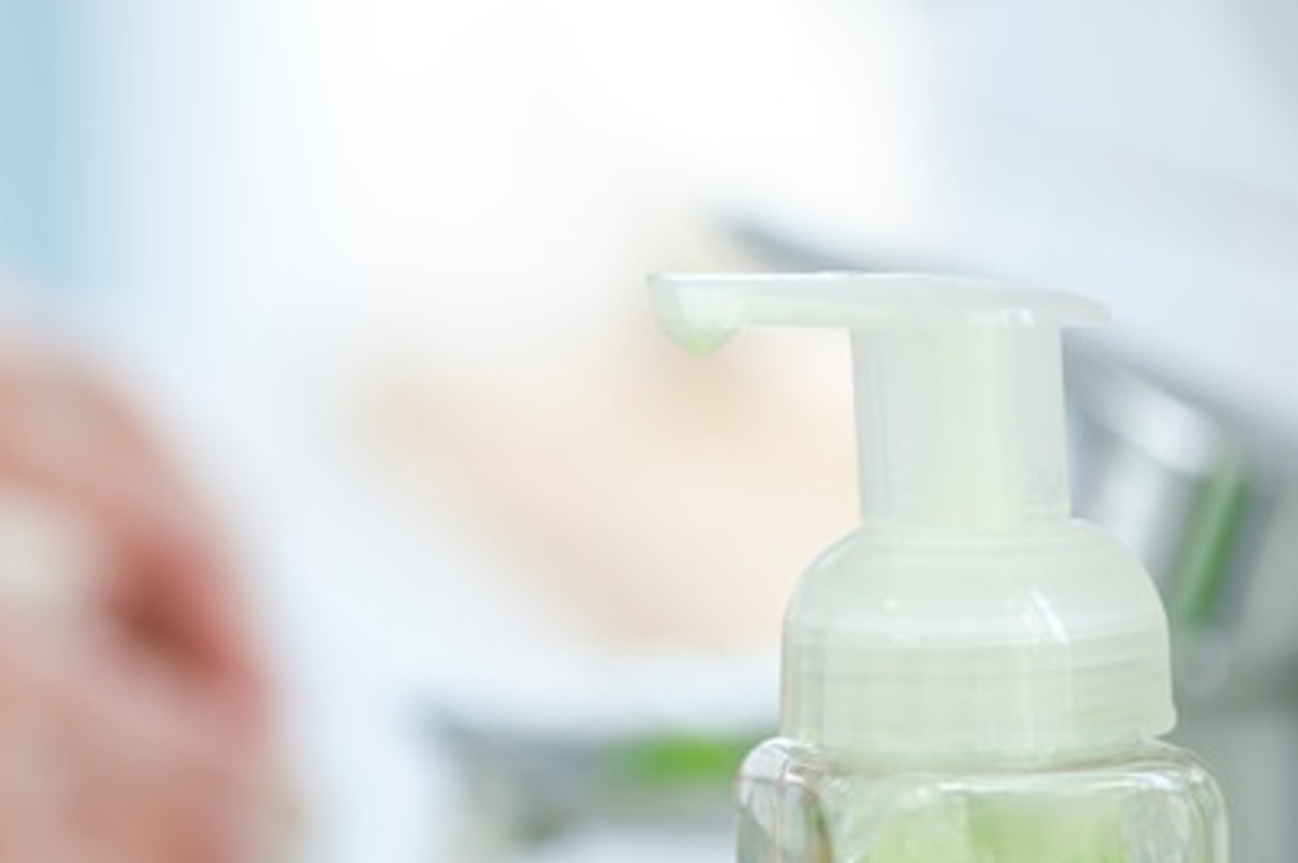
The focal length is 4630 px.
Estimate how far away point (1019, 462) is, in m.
0.511
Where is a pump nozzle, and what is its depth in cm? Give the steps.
Position in the image: (954, 526)
Edges: (851, 275), (1045, 751)
Span in the image = √((1045 - 851)² + (751 - 275)²) = 514 px
Physical span ≈ 5.6 cm
Depth = focal length × physical span / span in the image = 4630 × 5.6 / 514 = 50.4 cm
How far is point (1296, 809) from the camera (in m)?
0.664
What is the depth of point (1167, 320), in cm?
63.3
